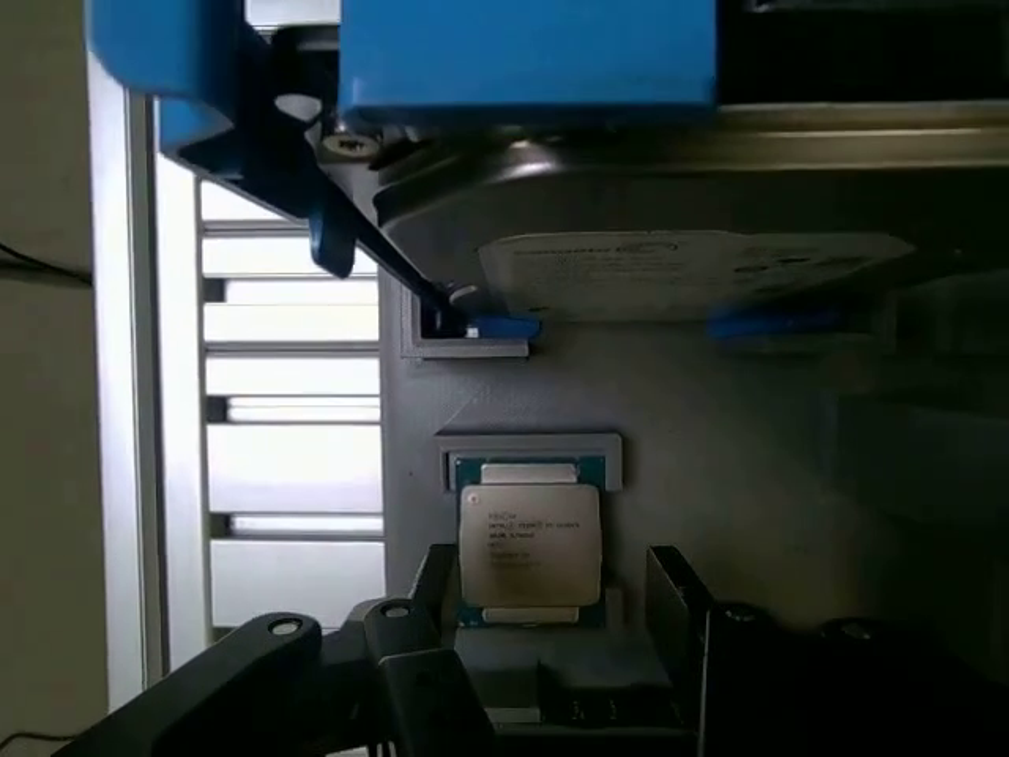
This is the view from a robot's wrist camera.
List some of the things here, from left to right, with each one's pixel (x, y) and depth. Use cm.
blue plastic bracket: [440, 63]; 4.1 cm
metal hard drive: [762, 204]; 6.0 cm

